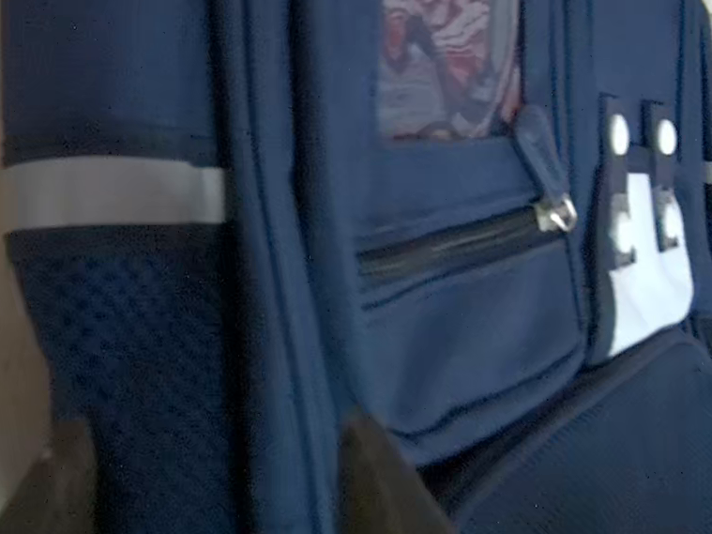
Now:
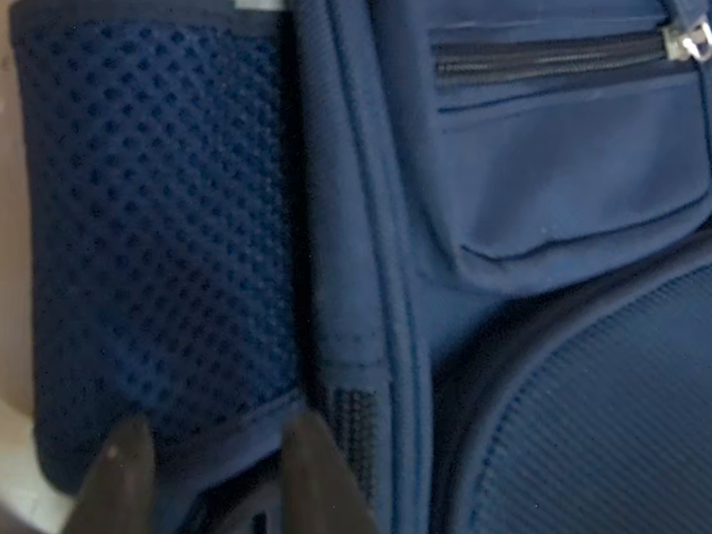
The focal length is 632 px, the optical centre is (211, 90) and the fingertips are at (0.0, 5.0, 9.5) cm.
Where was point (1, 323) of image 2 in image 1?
[5, 471]
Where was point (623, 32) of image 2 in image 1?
[504, 211]
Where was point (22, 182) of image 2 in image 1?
[30, 338]
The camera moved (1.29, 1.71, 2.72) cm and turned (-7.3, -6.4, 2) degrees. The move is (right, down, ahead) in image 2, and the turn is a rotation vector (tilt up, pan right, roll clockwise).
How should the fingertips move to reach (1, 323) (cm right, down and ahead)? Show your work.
In image 1: (5, 471)
Lens distortion: small
With the camera's turn undone = (5, 471) rotated by (7.3, 6.4, -2) degrees = (102, 365)
Parallax in x = 102 - 1 = 101 px
Pixels from centre = 102 - 211 = -109 px
Depth = (focal length * move right - pixels from centre * move ahead) / parallax = (632 * 1.29 - (-109) * 2.72) / 101 = (815.28 - (-296.48)) / 101 = 1111.76 / 101 = 11.0 cm
Right of the camera ≈ -3.7 cm
Down from the camera ≈ 3.8 cm
Offset = (right, down, depth) - fingertips = (-3.7, 3.8, 11.0) - (0.0, 5.0, 9.5) = (-3.7, -1.2, 1.5) cm
Between the fingers? no
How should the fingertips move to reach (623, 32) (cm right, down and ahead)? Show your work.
In image 1: (504, 211)
Lens distortion: small, but non-square pixels can throw off triangulation
Depth ≈ 15.4 cm
Right of the camera = (x - centre x) * depth / focal length = (623 - 211) * 15.4 / 632 = 10.0 cm
Down from the camera = (y - centre y) * depth / focal length = (32 - 90) * 15.4 / 632 = -1.4 cm
Offset = (right, down, depth) - fingertips = (10.0, -1.4, 15.4) - (0.0, 5.0, 9.5) = (10.0, -6.4, 5.9) cm
Between the fingers? no
